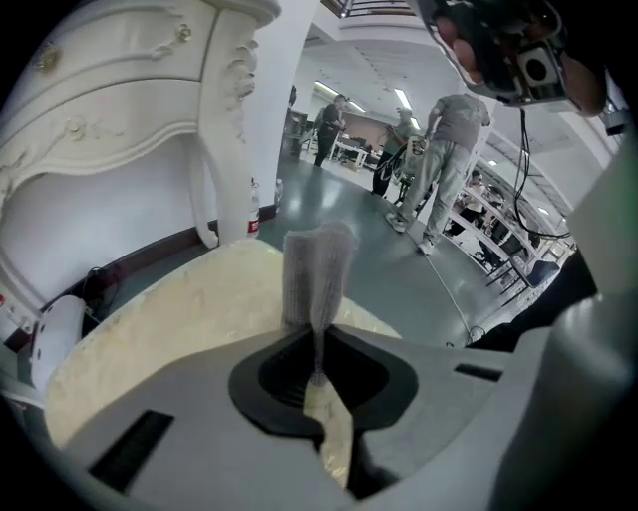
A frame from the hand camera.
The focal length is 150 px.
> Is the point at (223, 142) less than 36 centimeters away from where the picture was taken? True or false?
true
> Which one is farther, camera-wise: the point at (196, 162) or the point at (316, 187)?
That's the point at (316, 187).
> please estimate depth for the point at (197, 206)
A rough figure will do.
Roughly 46 centimeters from the viewpoint.
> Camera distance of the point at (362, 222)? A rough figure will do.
Depth: 124 centimeters.
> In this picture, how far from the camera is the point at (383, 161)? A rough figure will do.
The camera is 205 centimeters from the point at (383, 161).
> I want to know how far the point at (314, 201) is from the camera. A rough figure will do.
Its depth is about 129 centimeters.
